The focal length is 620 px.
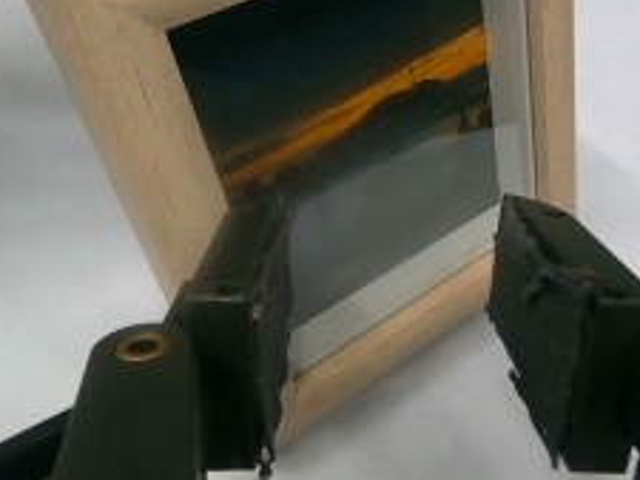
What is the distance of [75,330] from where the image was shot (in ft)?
0.623

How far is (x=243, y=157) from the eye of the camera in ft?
0.374

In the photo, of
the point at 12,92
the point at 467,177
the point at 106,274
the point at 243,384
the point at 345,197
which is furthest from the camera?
the point at 12,92

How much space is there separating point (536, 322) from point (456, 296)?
8.8 cm

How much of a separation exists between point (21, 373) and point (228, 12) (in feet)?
0.444

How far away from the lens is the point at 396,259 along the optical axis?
16.6 centimetres

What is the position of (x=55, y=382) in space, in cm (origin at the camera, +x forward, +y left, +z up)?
(18.0, 7.6, -4.1)

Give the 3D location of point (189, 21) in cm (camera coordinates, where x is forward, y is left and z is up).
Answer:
(8.9, 1.9, 3.2)

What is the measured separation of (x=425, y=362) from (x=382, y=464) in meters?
0.033

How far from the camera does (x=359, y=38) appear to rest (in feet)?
0.429

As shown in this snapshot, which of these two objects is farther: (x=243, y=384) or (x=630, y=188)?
(x=630, y=188)

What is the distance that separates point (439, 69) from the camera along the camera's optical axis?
0.487 feet

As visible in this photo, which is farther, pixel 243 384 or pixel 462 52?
pixel 462 52

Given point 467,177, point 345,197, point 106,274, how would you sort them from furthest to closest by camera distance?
point 106,274
point 467,177
point 345,197

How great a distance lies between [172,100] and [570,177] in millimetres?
134

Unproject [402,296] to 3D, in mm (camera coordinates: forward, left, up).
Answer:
(170, -23, -16)

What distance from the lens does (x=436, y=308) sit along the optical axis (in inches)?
6.72

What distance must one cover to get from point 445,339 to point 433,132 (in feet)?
0.215

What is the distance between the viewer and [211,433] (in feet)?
0.254

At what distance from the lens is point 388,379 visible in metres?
0.180

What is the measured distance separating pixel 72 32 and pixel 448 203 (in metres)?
0.111

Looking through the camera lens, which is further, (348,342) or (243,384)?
(348,342)

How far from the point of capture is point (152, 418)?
6.0 cm
